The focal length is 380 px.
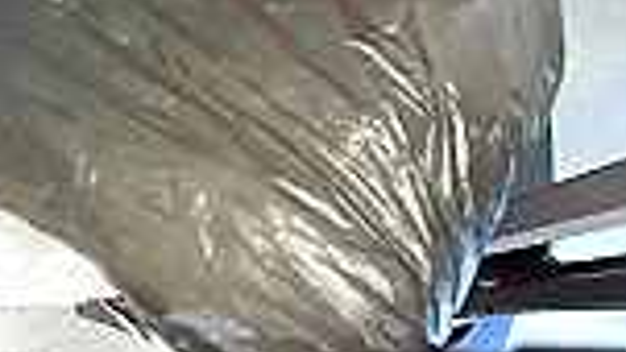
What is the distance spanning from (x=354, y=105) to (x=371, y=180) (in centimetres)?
2.6

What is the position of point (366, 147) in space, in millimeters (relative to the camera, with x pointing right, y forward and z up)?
(18, 124, 10)

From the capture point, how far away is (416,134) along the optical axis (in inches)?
5.04

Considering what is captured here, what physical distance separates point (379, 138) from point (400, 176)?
0.014 m

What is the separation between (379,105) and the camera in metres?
0.127

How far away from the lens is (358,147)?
12.4cm

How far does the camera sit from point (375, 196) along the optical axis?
4.84 inches

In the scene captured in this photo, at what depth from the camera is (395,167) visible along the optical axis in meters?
0.125

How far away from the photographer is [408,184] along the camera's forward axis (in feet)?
0.413

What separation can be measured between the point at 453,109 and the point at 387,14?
0.137ft

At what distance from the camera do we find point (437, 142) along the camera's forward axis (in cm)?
13.1

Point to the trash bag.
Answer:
(275,192)

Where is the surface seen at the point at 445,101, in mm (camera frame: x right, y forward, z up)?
(47, 134, 27)

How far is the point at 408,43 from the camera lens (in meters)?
0.133

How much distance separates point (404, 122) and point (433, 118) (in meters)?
0.012
